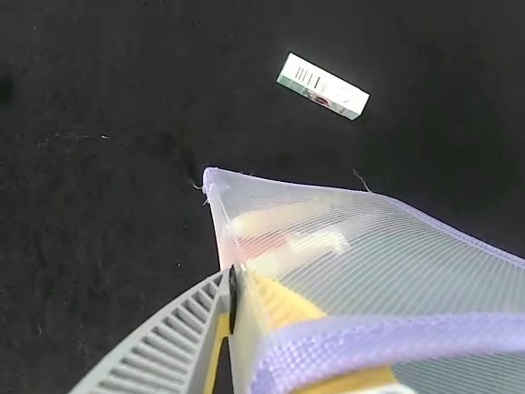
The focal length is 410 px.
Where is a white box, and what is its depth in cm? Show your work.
Position in the image: (304, 77)
Edges: (283, 67), (363, 108)
Apparent span = √((363 - 283)² + (108 - 67)²) = 90 px
Actual span ≈ 6.4 cm
Distance = focal length × actual span / apparent span = 410 × 6.4 / 90 = 29.2 cm
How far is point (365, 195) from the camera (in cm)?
30.5
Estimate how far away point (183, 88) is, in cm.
27.6
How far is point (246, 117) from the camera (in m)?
0.285
